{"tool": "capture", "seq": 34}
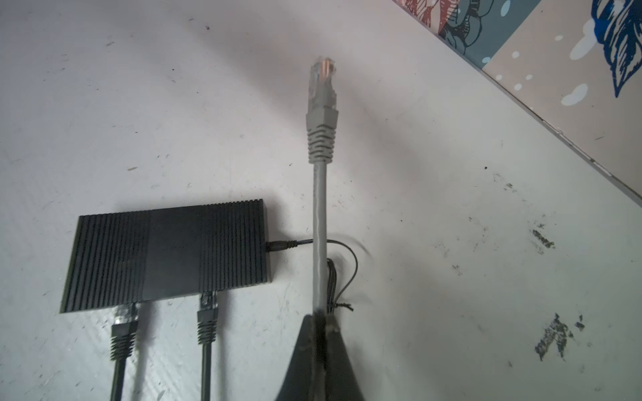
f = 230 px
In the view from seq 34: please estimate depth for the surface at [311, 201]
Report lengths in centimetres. 23.0 cm
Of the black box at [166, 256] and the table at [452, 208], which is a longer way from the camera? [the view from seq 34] The table
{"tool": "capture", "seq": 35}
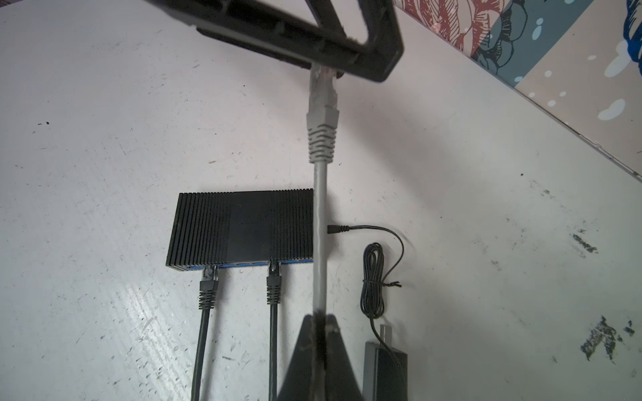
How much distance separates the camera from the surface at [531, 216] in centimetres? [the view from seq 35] 26.5 cm
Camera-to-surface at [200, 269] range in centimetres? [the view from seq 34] 17.3 cm
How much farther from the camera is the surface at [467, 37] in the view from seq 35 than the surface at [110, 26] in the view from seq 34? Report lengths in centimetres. 12.7 cm
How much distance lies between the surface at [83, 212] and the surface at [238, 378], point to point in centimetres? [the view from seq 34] 19.2 cm
